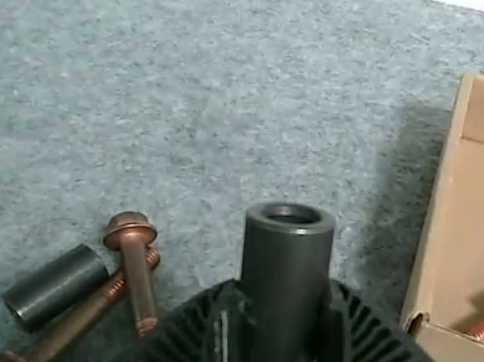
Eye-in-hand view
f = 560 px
The scene depth at the spare sleeve is 20.3 centimeters.
The span of the spare sleeve from edge to edge is 1.8 centimeters.
